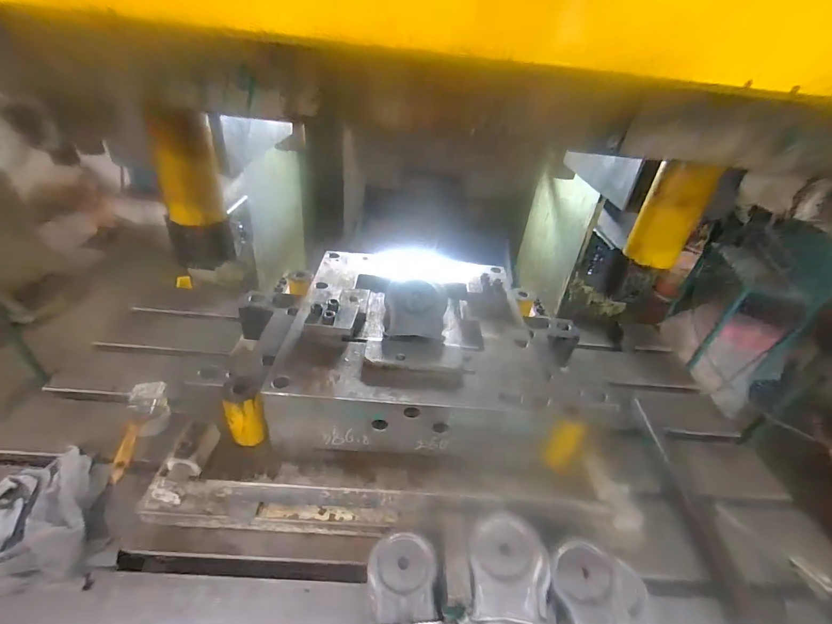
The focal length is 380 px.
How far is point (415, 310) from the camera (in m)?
0.62
